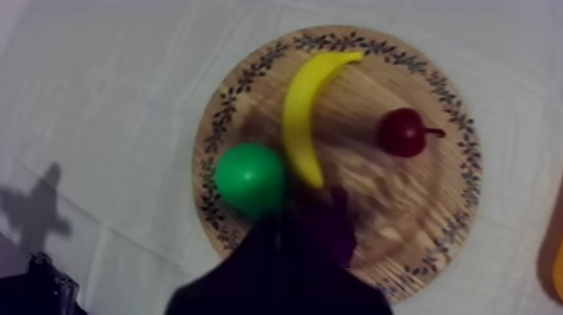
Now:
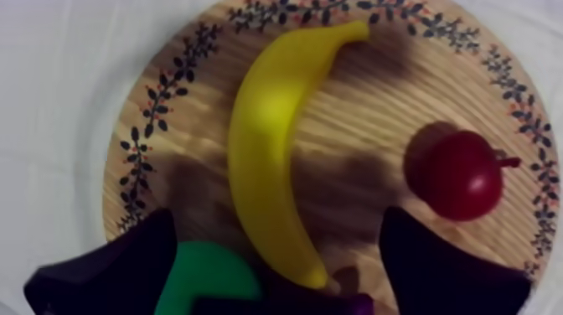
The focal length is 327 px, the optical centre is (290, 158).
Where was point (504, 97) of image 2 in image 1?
[439, 100]
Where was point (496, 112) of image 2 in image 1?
[434, 108]
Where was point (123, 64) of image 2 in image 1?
[229, 56]
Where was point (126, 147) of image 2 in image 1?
[223, 97]
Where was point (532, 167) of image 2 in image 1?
[459, 144]
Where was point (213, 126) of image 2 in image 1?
[276, 94]
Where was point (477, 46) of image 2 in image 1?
[424, 71]
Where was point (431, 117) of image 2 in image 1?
[394, 107]
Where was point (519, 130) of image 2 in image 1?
[449, 120]
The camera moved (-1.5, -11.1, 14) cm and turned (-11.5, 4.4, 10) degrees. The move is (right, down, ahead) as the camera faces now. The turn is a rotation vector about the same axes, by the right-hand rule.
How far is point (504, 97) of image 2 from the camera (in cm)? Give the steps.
Same point in image 1: (439, 100)
Lens distortion: too large to triangulate
Depth ≈ 16.5 cm
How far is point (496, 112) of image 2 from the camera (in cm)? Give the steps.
Same point in image 1: (434, 108)
Lens distortion: too large to triangulate
Depth ≈ 16.8 cm
